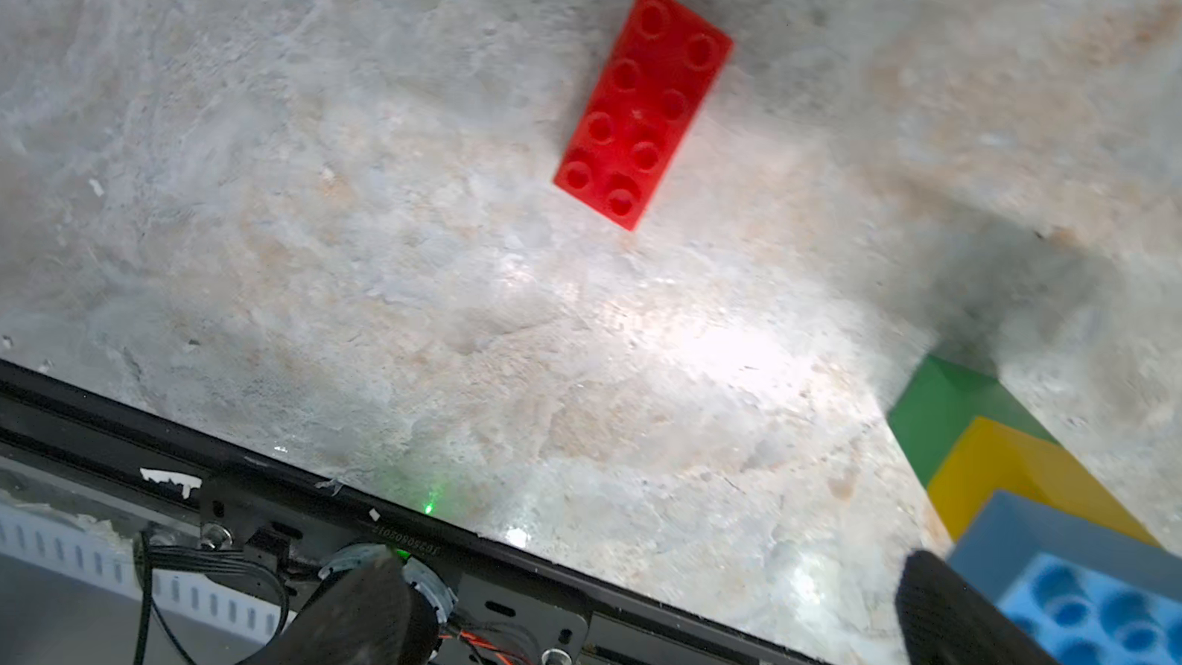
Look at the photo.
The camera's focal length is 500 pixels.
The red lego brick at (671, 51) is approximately 1.2 inches in width.
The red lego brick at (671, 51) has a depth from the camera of 5.9 inches.
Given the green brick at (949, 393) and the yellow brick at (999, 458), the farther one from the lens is the green brick.
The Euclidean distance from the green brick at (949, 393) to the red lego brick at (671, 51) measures 5.6 inches.
